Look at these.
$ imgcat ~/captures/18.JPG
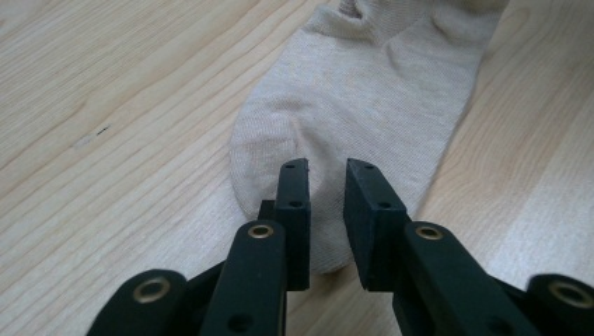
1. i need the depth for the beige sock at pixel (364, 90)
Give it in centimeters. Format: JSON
{"estimate_cm": 12.7}
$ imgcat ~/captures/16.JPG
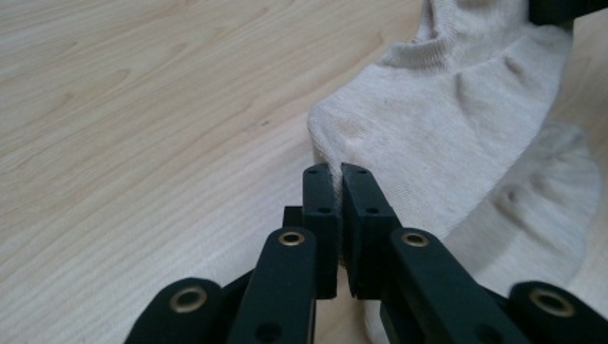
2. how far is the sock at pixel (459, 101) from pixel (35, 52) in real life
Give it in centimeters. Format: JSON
{"estimate_cm": 31.6}
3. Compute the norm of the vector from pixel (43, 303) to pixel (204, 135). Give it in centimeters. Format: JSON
{"estimate_cm": 11.7}
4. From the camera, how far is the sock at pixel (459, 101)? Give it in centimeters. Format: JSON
{"estimate_cm": 14.6}
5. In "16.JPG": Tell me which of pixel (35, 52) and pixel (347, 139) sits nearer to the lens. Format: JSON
{"estimate": "pixel (347, 139)"}
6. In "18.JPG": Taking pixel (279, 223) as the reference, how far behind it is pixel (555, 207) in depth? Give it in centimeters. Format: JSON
{"estimate_cm": 3.8}
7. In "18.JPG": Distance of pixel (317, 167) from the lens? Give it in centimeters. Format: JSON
{"estimate_cm": 10.6}
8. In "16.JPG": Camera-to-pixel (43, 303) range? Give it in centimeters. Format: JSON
{"estimate_cm": 14.5}
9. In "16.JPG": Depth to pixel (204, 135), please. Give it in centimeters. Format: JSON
{"estimate_cm": 20.2}
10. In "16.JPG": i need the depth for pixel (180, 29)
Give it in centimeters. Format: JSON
{"estimate_cm": 26.9}
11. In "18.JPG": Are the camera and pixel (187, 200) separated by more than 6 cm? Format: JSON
{"estimate": true}
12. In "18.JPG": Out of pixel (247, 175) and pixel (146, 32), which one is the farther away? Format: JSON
{"estimate": "pixel (146, 32)"}
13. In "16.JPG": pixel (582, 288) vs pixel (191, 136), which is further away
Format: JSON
{"estimate": "pixel (191, 136)"}
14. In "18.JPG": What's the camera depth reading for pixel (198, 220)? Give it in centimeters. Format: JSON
{"estimate_cm": 11.6}
